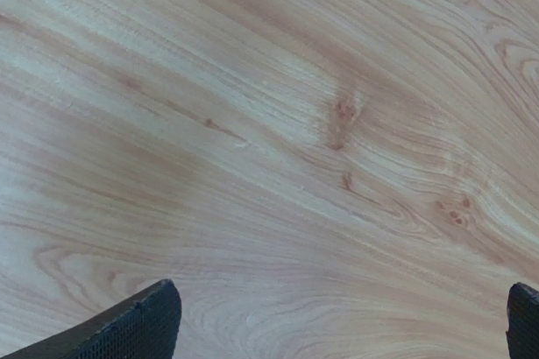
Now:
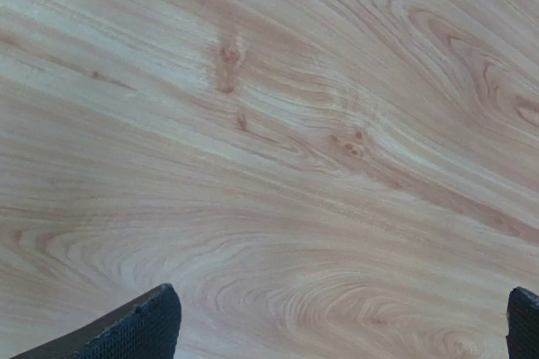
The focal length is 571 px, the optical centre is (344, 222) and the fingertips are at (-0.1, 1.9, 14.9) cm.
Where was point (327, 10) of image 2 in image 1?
[453, 69]
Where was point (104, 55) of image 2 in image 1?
[220, 103]
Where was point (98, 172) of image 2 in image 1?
[196, 221]
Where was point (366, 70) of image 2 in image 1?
[485, 134]
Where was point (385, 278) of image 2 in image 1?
[469, 356]
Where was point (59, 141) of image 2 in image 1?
[163, 187]
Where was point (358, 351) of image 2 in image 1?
out of view
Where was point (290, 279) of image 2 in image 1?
[370, 347]
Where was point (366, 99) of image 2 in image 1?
[480, 165]
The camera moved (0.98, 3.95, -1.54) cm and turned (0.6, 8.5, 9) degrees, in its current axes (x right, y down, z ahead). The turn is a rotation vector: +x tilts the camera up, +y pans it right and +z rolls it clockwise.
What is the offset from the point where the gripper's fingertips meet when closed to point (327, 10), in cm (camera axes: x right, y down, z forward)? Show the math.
Same point in image 1: (453, 69)
Lens distortion: small
Corrected for the turn = (453, 69) rotated by (-0.6, -8.5, -9) degrees = (343, 69)
Disparity in y = 69 - 10 = 59 px
Pixels from centre = 69 - 222 = -153 px
Depth = (focal length * move down - pixels from centre * move ahead) / disparity = (571 * 3.95 - (-153) * (-1.54)) / 59 = (2255.45 - 235.62) / 59 = 2019.83 / 59 = 34.2 cm
Right of the camera = (x - centre x) * depth / focal length = (327 - 344) * 34.2 / 571 = -1.0 cm
Down from the camera = (y - centre y) * depth / focal length = (10 - 222) * 34.2 / 571 = -12.7 cm
From the fingertips = (right, down, depth) - fingertips = (-1.0, -12.7, 34.2) - (-0.1, 1.9, 14.9) = (-0.9, -14.6, 19.3) cm
Would closing now pinch that exact spot? no
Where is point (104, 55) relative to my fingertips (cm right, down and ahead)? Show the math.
Same point in image 1: (220, 103)
Lens distortion: small
Corrected for the turn = (220, 103) rotated by (-0.6, -8.5, -9) degrees = (111, 132)
Disparity in y = 132 - 55 = 77 px
Pixels from centre = 132 - 222 = -90 px
Depth = (focal length * move down - pixels from centre * move ahead) / disparity = (571 * 3.95 - (-90) * (-1.54)) / 77 = (2255.45 - 138.6) / 77 = 2116.85 / 77 = 27.5 cm
Right of the camera = (x - centre x) * depth / focal length = (104 - 344) * 27.5 / 571 = -11.6 cm
Down from the camera = (y - centre y) * depth / focal length = (55 - 222) * 27.5 / 571 = -8.0 cm
From the fingertips = (right, down, depth) - fingertips = (-11.6, -8.0, 27.5) - (-0.1, 1.9, 14.9) = (-11.5, -9.9, 12.6) cm
Would closing now pinch that exact spot? no
